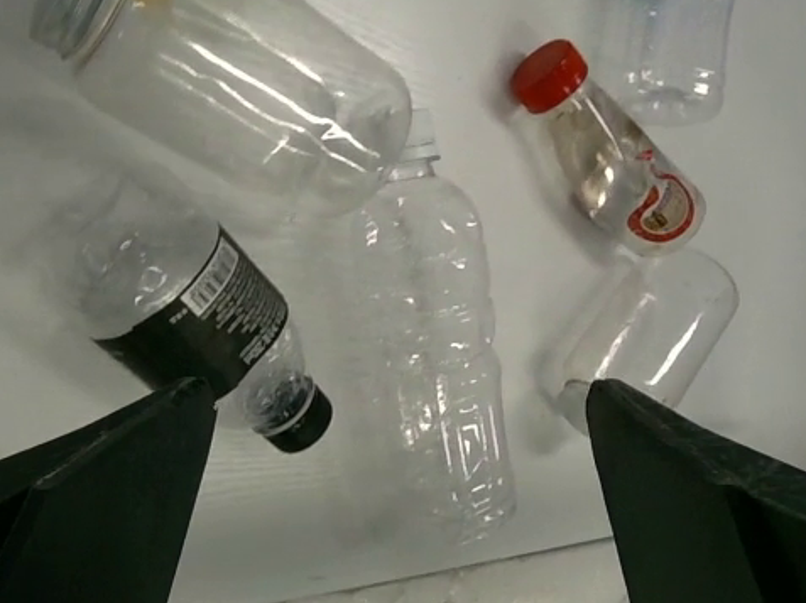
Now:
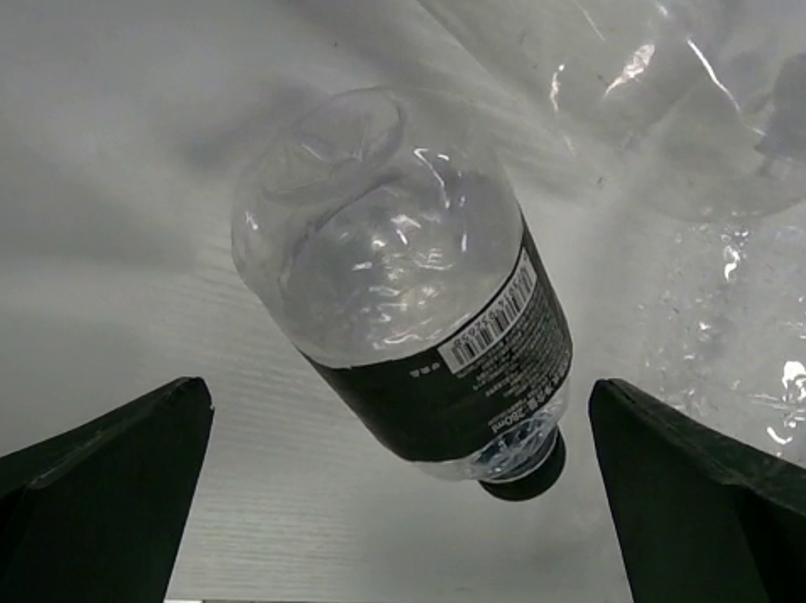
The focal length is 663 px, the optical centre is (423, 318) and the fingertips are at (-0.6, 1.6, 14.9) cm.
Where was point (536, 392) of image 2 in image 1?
[266, 330]
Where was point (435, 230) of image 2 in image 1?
[155, 240]
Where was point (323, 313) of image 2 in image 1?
[99, 307]
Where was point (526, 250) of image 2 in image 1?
[225, 238]
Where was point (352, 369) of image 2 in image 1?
[132, 330]
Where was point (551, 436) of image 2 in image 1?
[306, 386]
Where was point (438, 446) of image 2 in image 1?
[212, 382]
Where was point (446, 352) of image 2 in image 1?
[187, 300]
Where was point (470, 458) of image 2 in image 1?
[241, 392]
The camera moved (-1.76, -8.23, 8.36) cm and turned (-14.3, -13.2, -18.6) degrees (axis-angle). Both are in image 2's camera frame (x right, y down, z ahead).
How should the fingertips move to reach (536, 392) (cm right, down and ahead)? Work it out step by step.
Match in image 1: (266, 330)
Lens distortion: small
With the camera's turn undone = (266, 330) rotated by (14.3, 13.2, 18.6) degrees = (449, 139)
Shift in y = 139 - 392 = -253 px
Pixels from centre = 139 - 318 = -179 px
Depth = (focal length * move down - pixels from centre * move ahead) / shift = (663 * (-8.23) - (-179) * 8.36) / (-253) = (-5456.49 - (-1496.44)) / (-253) = -3960.05 / (-253) = 15.7 cm
Right of the camera = (x - centre x) * depth / focal length = (536 - 423) * 15.7 / 663 = 2.7 cm
Down from the camera = (y - centre y) * depth / focal length = (392 - 318) * 15.7 / 663 = 1.8 cm
Offset = (right, down, depth) - fingertips = (2.7, 1.8, 15.7) - (-0.6, 1.6, 14.9) = (3.3, 0.2, 0.8) cm
Between the fingers? maybe
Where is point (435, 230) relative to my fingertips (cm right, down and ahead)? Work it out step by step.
Match in image 1: (155, 240)
Lens distortion: small
With the camera's turn undone = (155, 240) rotated by (14.3, 13.2, 18.6) degrees = (371, 15)
Shift in y = 15 - 230 = -215 px
Pixels from centre = 15 - 318 = -303 px
Depth = (focal length * move down - pixels from centre * move ahead) / shift = (663 * (-8.23) - (-303) * 8.36) / (-215) = (-5456.49 - (-2533.08)) / (-215) = -2923.41 / (-215) = 13.6 cm
Right of the camera = (x - centre x) * depth / focal length = (435 - 423) * 13.6 / 663 = 0.2 cm
Down from the camera = (y - centre y) * depth / focal length = (230 - 318) * 13.6 / 663 = -1.8 cm
Offset = (right, down, depth) - fingertips = (0.2, -1.8, 13.6) - (-0.6, 1.6, 14.9) = (0.8, -3.4, -1.3) cm
Between the fingers? no
